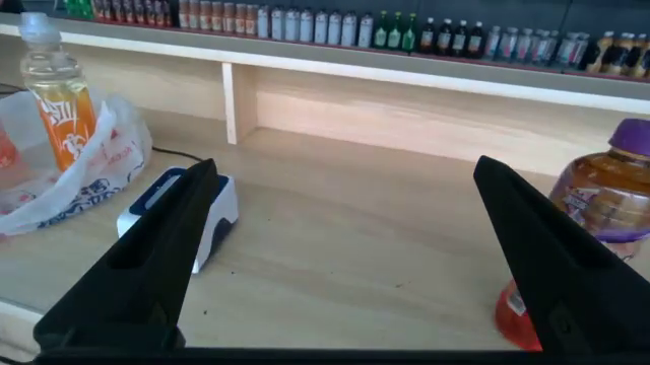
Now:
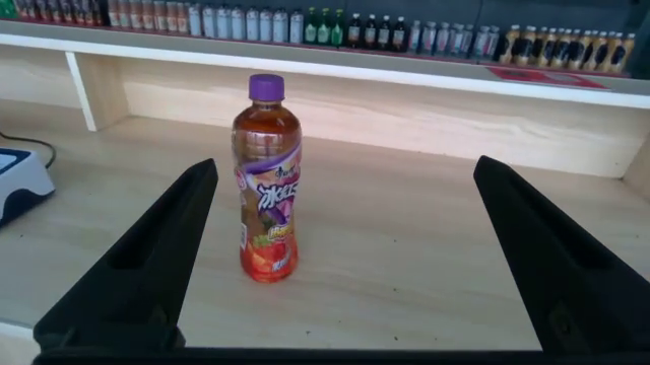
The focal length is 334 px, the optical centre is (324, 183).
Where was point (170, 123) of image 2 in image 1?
[304, 137]
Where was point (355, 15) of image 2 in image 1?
[430, 20]
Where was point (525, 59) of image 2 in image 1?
[618, 68]
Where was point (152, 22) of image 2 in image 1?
[220, 24]
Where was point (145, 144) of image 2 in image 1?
[294, 161]
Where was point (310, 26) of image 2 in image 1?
[380, 30]
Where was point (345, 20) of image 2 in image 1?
[418, 25]
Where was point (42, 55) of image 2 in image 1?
[178, 63]
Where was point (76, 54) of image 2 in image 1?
[232, 65]
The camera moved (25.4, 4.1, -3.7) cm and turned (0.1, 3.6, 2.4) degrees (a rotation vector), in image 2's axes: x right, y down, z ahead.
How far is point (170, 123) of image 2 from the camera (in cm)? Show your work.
In image 1: (304, 137)
Lens distortion: small
Corrected for the turn = (304, 137) rotated by (-0.1, -3.6, -2.4) degrees = (281, 139)
Disparity in x = 281 - 170 = 111 px
Pixels from centre = 281 - 324 = -43 px
Depth = (focal length * move right - pixels from centre * move ahead) / disparity = (334 * 25.4 - (-43) * (-3.7)) / 111 = (8483.6 - 159.1) / 111 = 8324.5 / 111 = 75.0 cm
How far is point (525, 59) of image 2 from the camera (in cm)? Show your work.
In image 1: (618, 68)
Lens distortion: small
Corrected for the turn = (618, 68) rotated by (-0.1, -3.6, -2.4) degrees = (578, 63)
Disparity in x = 578 - 525 = 53 px
Pixels from centre = 578 - 324 = 254 px
Depth = (focal length * move right - pixels from centre * move ahead) / disparity = (334 * 25.4 - 254 * (-3.7)) / 53 = (8483.6 - (-939.8)) / 53 = 9423.4 / 53 = 177.8 cm
